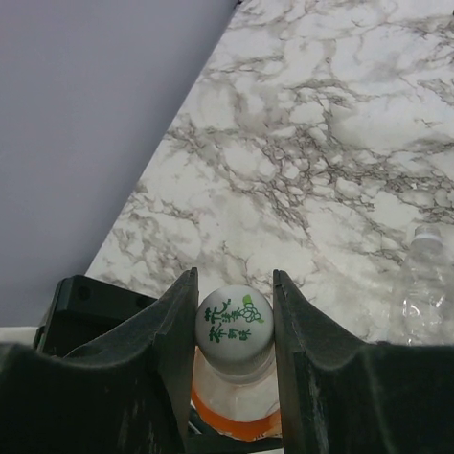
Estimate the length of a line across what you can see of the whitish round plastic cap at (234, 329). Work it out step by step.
Actual size ≈ 3.1 cm
Endpoints: (234, 285), (234, 374)
Apparent size = 374 - 285 = 89 px
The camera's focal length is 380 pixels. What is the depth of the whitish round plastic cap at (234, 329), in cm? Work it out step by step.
Distance from the camera = focal length · actual size / apparent size = 380 · 3.1 / 89 = 13.2 cm
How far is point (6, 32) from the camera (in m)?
0.510
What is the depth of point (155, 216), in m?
0.665
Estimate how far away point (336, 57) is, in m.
0.582
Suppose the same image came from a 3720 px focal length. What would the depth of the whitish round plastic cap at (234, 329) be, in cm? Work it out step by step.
Distance from the camera = focal length · actual size / apparent size = 3720 · 3.1 / 89 = 129.6 cm
